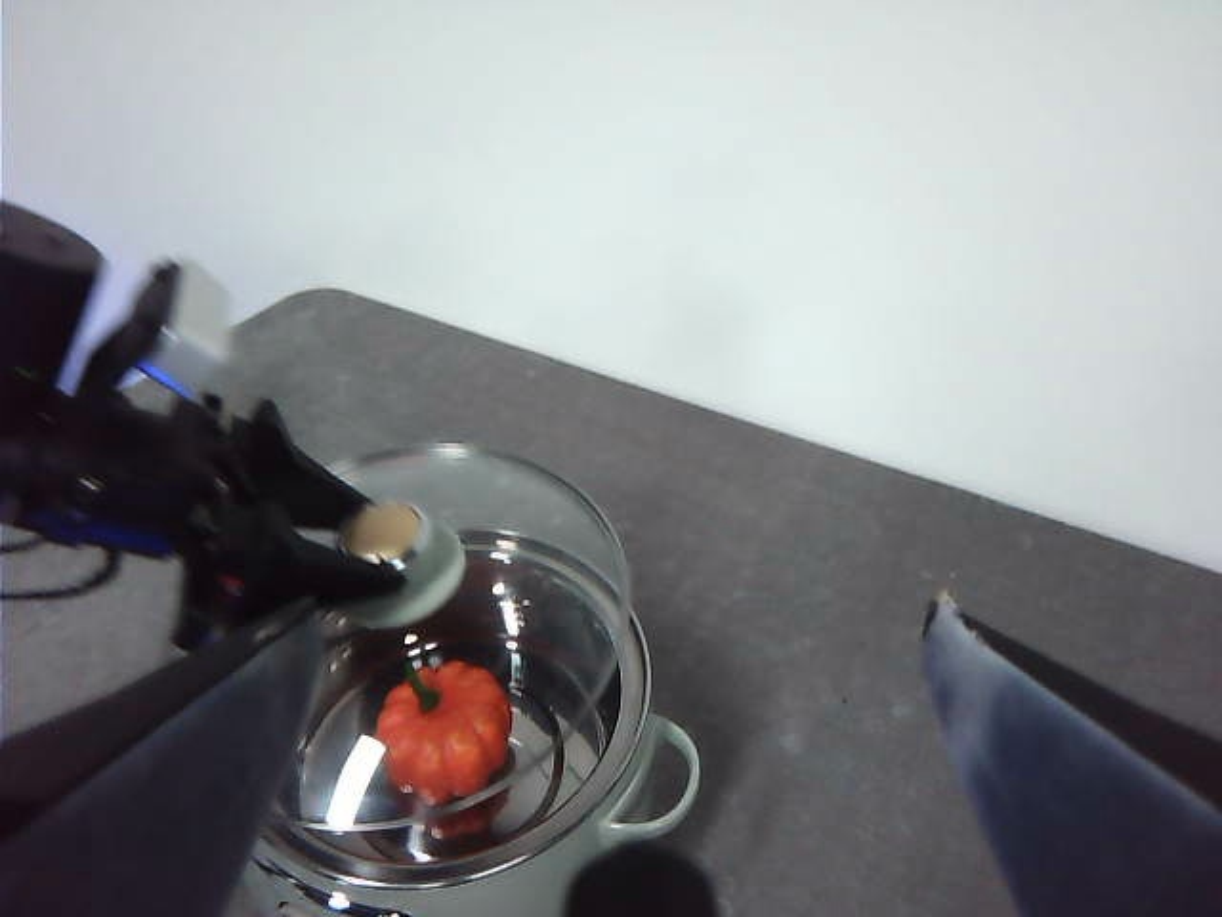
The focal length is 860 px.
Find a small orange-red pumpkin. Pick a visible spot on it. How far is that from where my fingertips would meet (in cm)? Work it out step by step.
Where the fingertips would meet: pixel (625, 621), depth ≈ 13.4 cm
Small orange-red pumpkin: pixel (443, 726), depth ≈ 49.7 cm
Ahead = object depth - fingertip depth = 49.7 - 13.4 = 36.3 cm
Right of the fingertips ≈ -10.5 cm
Down from the fingertips ≈ 13.0 cm
Distance = √(ahead² + right² + down²) = √(36.3² + (-10.5)² + 13.0²) = 40.0 cm
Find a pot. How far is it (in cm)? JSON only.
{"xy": [631, 765], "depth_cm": 45.6}
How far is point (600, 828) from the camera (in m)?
0.441
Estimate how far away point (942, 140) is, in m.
0.671
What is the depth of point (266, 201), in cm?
108.4
